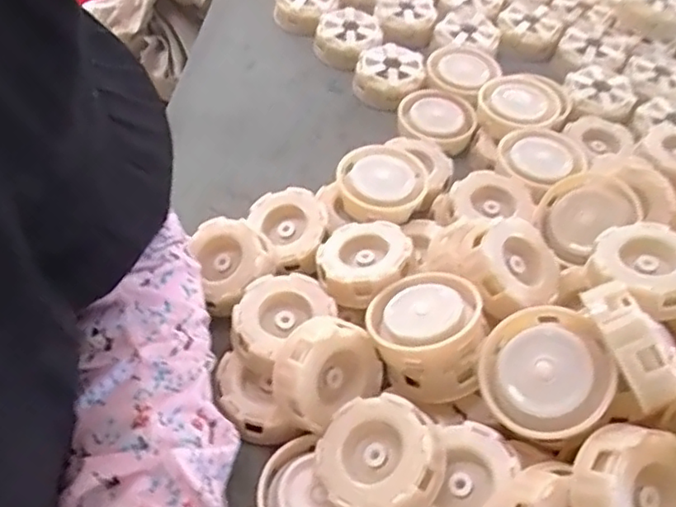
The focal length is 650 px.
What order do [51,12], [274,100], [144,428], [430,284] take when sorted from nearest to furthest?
[51,12] → [144,428] → [430,284] → [274,100]

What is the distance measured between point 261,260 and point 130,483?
0.166 metres

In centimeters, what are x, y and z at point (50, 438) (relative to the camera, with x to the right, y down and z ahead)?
(-11.6, 7.5, 26.1)

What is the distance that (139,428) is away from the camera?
0.908 ft

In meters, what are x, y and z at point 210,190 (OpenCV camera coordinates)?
(-0.093, -0.046, 0.472)

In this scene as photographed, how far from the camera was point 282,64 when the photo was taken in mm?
584

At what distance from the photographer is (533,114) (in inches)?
19.11

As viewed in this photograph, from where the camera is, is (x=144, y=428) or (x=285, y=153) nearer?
(x=144, y=428)

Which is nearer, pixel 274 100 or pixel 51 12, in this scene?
pixel 51 12

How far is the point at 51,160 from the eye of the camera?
0.757 feet

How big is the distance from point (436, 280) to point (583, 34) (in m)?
0.339

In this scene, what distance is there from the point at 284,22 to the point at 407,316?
36.7 centimetres

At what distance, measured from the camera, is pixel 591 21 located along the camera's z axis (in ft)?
1.983

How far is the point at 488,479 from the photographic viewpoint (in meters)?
0.317

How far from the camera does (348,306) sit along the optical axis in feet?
1.288

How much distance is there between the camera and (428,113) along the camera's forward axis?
509 mm

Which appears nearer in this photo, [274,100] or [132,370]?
[132,370]

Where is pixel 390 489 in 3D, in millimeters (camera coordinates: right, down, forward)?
(24, 109, 299)

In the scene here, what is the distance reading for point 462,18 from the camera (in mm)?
611

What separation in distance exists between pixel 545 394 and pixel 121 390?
19.5 cm

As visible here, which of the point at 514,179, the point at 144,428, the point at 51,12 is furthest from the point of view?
the point at 514,179

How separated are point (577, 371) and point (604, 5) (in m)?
0.457

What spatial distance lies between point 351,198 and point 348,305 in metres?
0.080
